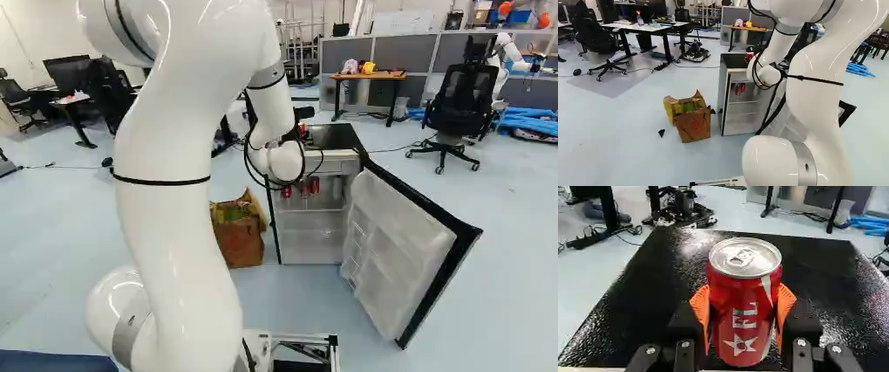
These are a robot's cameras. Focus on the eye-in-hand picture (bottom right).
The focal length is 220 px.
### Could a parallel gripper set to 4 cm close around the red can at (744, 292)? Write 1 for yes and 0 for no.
0

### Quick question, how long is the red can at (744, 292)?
approximately 11.7 cm

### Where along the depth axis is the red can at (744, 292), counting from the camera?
approximately 15.4 cm

